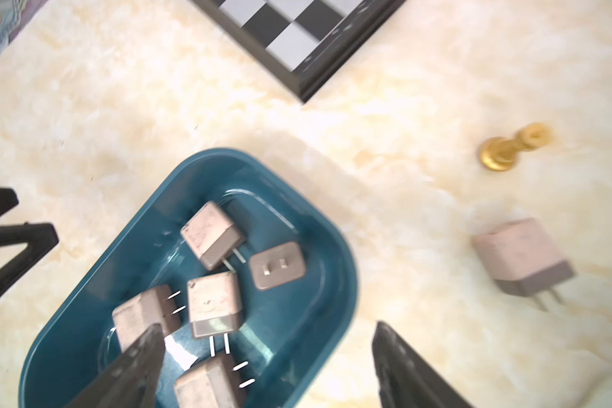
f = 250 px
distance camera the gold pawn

about 8.6 inches

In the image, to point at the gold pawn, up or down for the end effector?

up

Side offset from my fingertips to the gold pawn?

right by 7.7 inches

